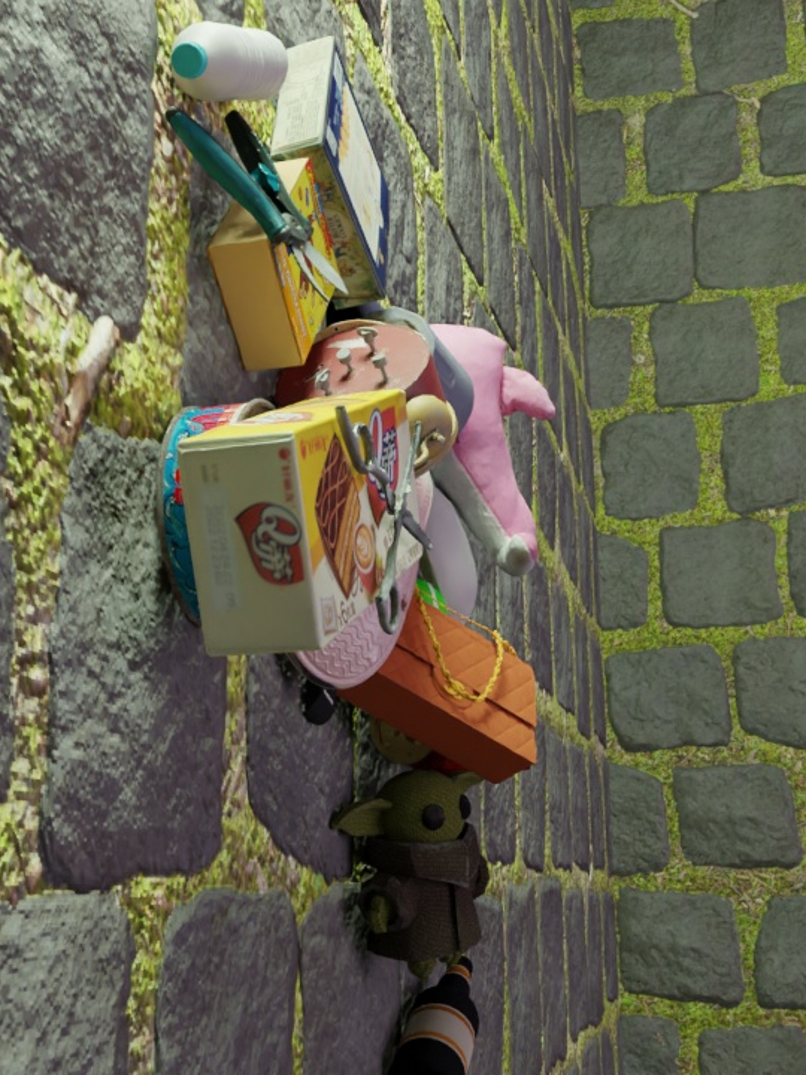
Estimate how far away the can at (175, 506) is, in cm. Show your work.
Edges: (262, 398), (187, 616)
True size ≈ 13.3 cm
Size in the image = √((262 - 187)² + (616 - 398)²) = 231 px
Focal length ≈ 1370 px
Depth = focal length × true size / size in the image = 1370 × 13.3 / 231 = 78.9 cm
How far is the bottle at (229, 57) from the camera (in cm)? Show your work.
Edges: (170, 62), (287, 62)
True size ≈ 7.1 cm
Size in the image = 287 - 170 = 117 px
Depth = focal length × true size / size in the image = 1370 × 7.1 / 117 = 83.1 cm
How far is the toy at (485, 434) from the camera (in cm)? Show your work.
Edges: (497, 336), (500, 569)
True size ≈ 20.7 cm
Size in the image = √((500 - 497)² + (569 - 336)²) = 233 px
Depth = focal length × true size / size in the image = 1370 × 20.7 / 233 = 121.7 cm
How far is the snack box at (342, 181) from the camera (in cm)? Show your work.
Edges: (289, 47), (377, 300)
True size ≈ 19.9 cm
Size in the image = √((377 - 289)² + (300 - 47)²) = 268 px
Depth = focal length × true size / size in the image = 1370 × 19.9 / 268 = 101.7 cm
